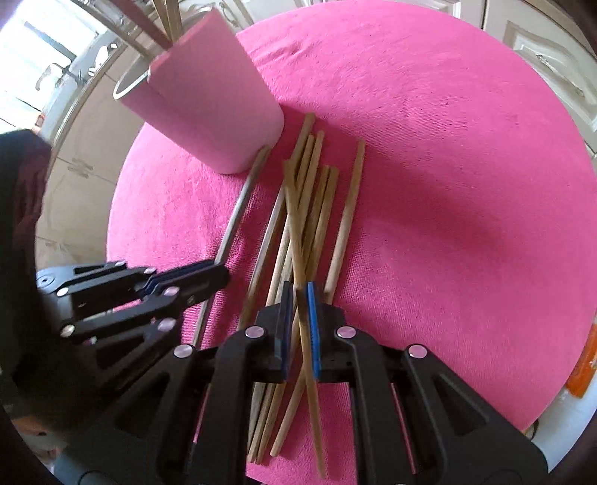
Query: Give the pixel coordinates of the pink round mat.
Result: (448, 187)
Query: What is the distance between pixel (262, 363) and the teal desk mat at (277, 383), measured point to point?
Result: I don't see a teal desk mat.
